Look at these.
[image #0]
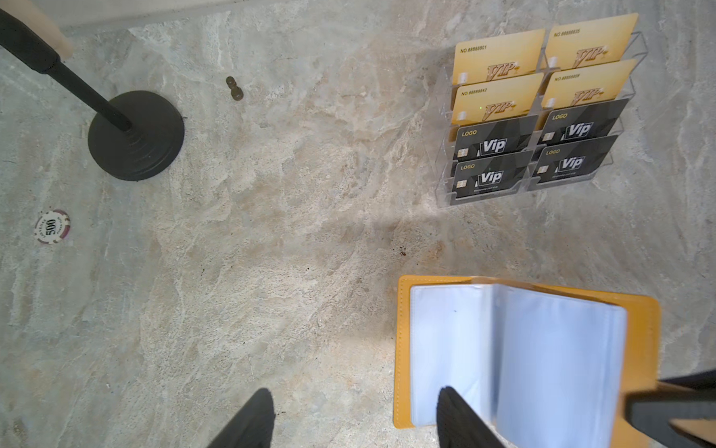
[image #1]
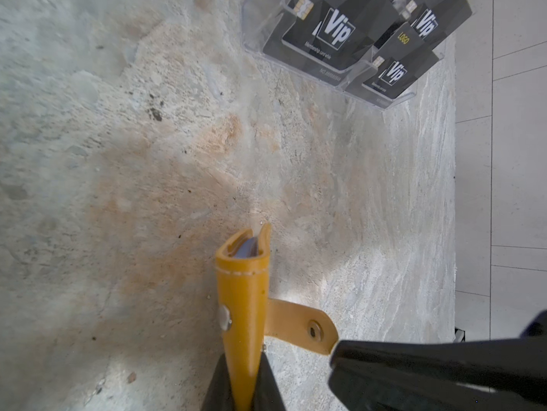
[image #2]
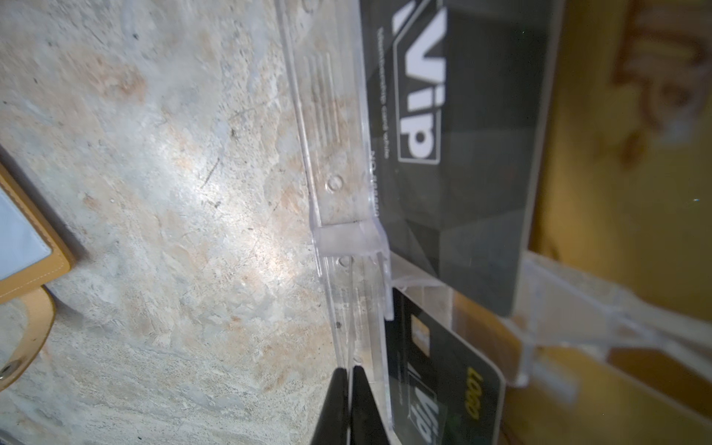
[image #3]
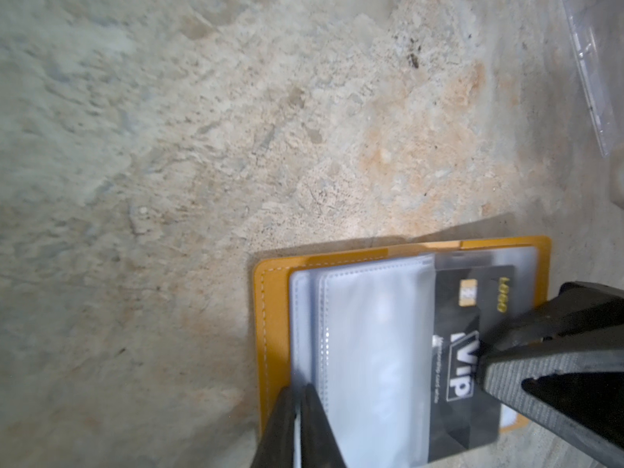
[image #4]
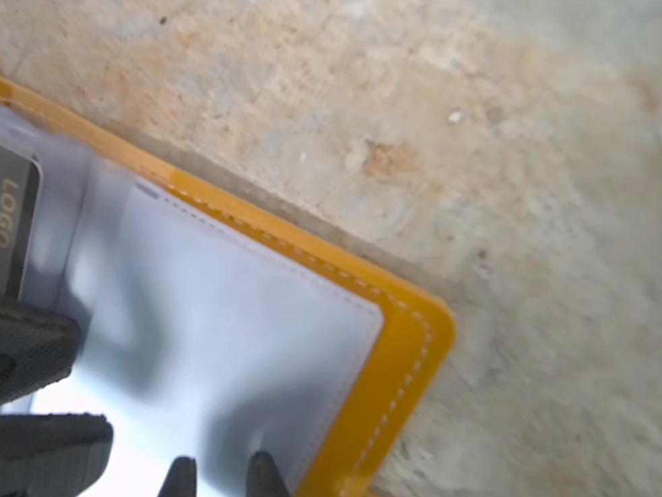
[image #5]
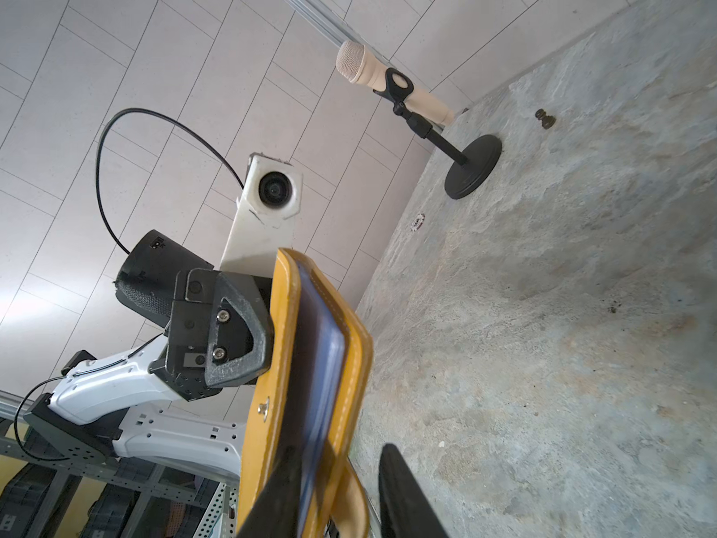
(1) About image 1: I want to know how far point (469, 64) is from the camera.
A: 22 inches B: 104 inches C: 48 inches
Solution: A
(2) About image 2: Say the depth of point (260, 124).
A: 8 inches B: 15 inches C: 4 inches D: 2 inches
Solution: C
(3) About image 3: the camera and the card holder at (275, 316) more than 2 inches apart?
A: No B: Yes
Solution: B
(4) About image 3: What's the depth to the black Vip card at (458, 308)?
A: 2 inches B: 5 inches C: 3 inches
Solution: B
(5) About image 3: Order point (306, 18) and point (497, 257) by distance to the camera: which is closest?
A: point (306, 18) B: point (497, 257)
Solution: A
